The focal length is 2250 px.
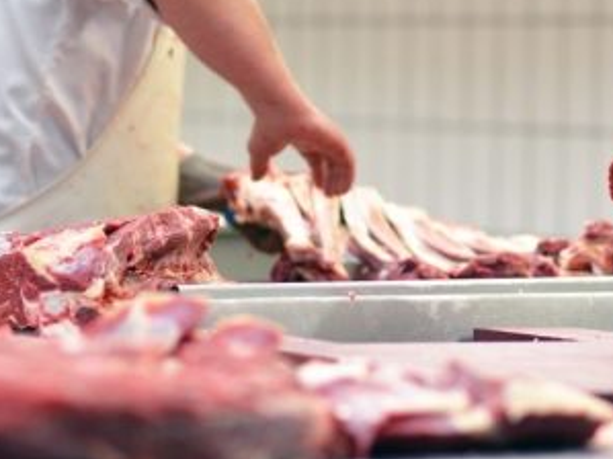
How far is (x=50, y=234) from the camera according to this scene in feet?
10.9

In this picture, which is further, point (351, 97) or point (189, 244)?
point (351, 97)

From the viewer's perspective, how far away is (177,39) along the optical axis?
460 cm

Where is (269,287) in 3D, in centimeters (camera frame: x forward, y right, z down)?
(342, -6, 9)

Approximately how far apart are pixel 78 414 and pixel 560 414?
22.0 inches

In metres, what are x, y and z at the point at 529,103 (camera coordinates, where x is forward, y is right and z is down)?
(7.91, 0.79, -0.44)

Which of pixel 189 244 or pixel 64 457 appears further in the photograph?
pixel 189 244

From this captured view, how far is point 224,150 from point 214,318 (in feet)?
19.3

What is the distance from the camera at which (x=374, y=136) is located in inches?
337

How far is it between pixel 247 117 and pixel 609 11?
5.84 feet

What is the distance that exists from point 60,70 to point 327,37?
13.9 ft

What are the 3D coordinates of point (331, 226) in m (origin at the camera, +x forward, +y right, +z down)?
(4.43, 0.05, -0.01)

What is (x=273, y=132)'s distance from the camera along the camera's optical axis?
4281 millimetres

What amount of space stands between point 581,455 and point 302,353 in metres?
0.58

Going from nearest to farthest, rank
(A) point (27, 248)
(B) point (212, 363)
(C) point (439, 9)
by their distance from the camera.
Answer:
(B) point (212, 363), (A) point (27, 248), (C) point (439, 9)

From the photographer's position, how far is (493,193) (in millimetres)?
8003

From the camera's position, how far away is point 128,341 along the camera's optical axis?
221 cm

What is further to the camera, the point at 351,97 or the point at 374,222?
the point at 351,97

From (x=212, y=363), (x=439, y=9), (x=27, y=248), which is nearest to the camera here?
(x=212, y=363)

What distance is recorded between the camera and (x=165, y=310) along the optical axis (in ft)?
7.30

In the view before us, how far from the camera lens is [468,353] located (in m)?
2.75

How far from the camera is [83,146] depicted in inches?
178

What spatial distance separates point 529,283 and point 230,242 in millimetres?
1344
